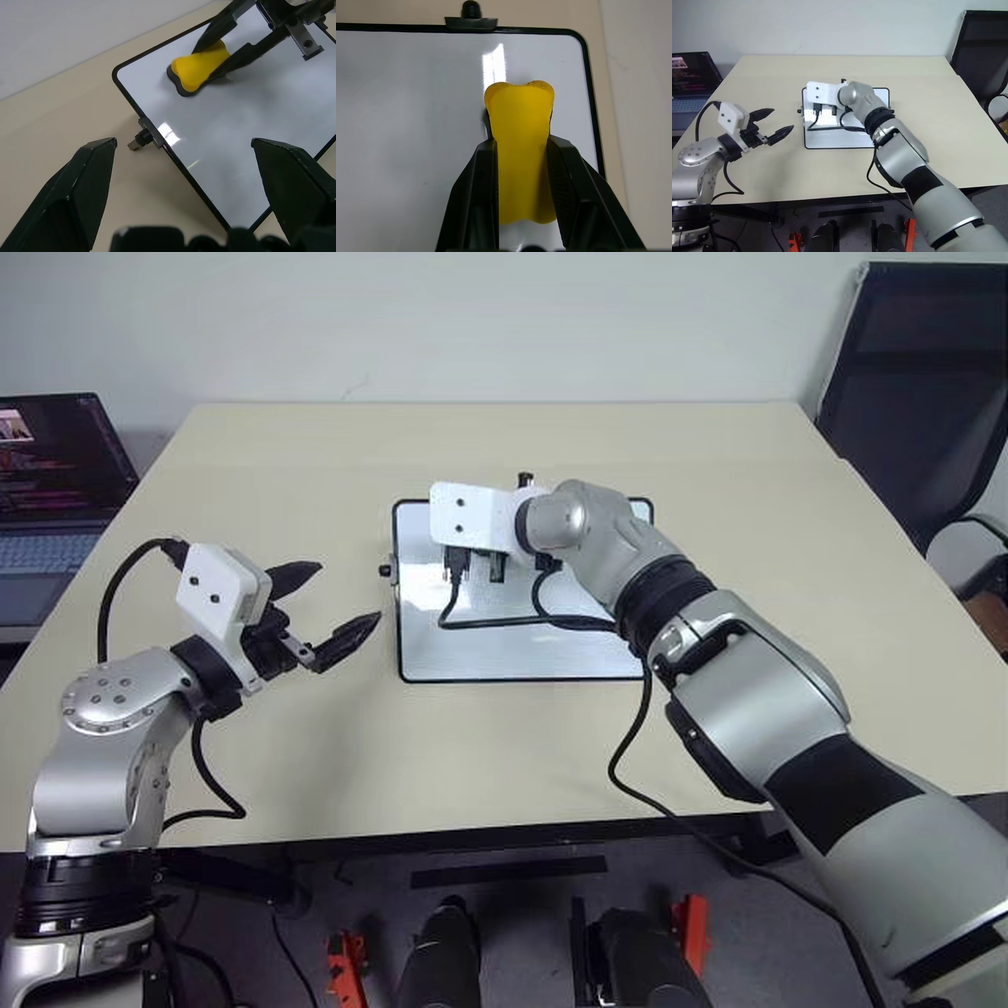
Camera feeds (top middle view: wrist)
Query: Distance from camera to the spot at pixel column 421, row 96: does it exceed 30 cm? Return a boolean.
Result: false
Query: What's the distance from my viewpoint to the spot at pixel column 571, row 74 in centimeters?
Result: approximately 12.8 cm
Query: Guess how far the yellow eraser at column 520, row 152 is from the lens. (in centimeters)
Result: approximately 9.3 cm
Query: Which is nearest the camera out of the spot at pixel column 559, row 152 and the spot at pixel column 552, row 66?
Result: the spot at pixel column 559, row 152
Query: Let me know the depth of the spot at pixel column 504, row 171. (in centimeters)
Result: approximately 9.2 cm
